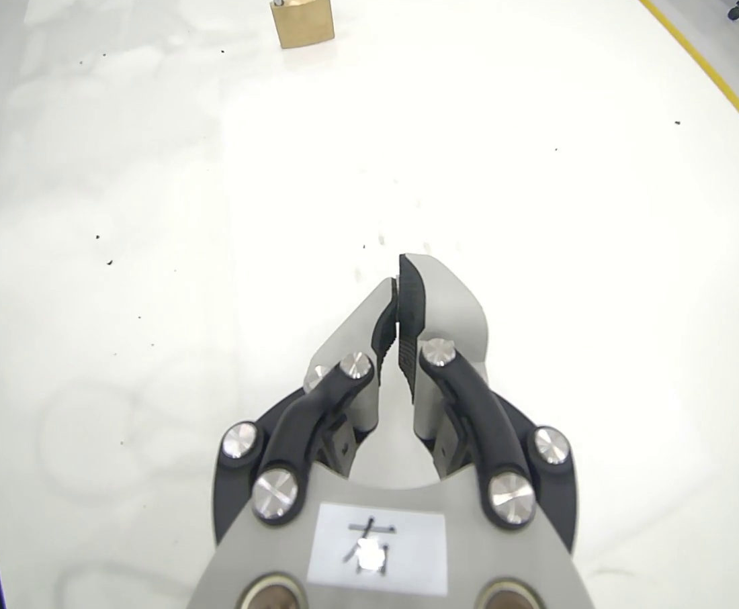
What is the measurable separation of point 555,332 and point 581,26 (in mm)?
281

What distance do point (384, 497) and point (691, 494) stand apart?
19.6cm

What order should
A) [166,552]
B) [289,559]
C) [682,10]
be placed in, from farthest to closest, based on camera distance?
[682,10] > [166,552] > [289,559]

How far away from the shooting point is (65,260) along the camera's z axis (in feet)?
0.671

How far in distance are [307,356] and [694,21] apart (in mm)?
2506

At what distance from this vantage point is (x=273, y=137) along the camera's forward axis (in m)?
0.219

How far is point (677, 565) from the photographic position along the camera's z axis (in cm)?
14.6

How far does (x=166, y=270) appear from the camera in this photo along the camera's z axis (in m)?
0.198

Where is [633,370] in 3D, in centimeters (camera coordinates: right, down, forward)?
(14.8, 3.7, 17.1)

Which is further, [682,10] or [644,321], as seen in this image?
[682,10]

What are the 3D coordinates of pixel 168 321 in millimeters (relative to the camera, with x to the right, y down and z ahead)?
(-115, 10, 189)

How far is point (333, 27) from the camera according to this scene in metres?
0.235

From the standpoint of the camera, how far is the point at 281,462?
6.7 centimetres

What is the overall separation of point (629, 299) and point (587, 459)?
0.096m

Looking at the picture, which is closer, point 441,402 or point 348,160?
point 441,402

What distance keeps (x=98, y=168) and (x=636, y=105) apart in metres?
0.410

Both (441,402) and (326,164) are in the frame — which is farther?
(326,164)

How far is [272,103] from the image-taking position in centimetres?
22.7

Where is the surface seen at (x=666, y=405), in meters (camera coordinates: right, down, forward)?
(0.163, 0.056, 0.165)

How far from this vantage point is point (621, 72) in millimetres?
228

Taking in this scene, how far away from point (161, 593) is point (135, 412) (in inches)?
3.45

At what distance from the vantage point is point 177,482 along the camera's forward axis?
0.168 metres

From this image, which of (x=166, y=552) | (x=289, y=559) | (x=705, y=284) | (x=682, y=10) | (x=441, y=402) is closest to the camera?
(x=289, y=559)
